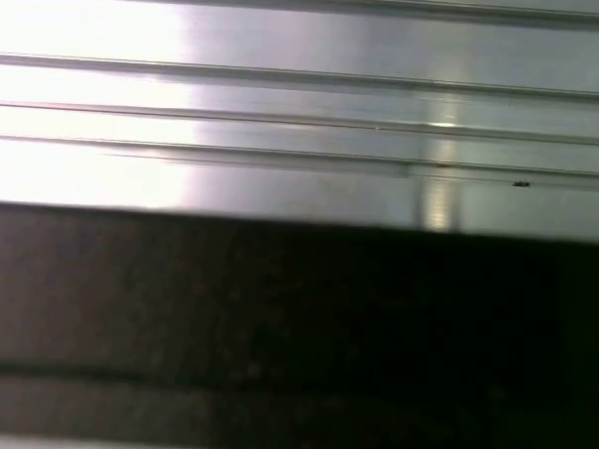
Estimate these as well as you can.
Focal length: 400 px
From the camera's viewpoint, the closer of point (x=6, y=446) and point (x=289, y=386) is point (x=289, y=386).
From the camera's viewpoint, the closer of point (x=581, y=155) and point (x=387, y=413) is point (x=387, y=413).
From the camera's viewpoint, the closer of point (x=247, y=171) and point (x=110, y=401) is point (x=110, y=401).
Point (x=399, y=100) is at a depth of 20.1 cm.
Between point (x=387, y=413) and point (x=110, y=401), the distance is 9.2 cm.
